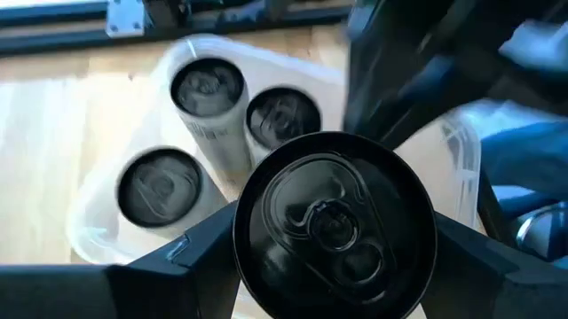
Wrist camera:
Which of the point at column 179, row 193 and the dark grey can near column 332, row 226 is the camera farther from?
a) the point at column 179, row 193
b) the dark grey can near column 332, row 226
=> a) the point at column 179, row 193
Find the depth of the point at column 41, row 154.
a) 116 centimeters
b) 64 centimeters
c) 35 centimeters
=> c) 35 centimeters
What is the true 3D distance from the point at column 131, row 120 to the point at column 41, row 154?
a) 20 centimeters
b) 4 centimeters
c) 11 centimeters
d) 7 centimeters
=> c) 11 centimeters
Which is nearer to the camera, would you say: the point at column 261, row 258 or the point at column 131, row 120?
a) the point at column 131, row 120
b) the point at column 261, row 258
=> b) the point at column 261, row 258
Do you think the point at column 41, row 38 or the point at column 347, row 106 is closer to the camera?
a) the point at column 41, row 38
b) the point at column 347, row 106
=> b) the point at column 347, row 106
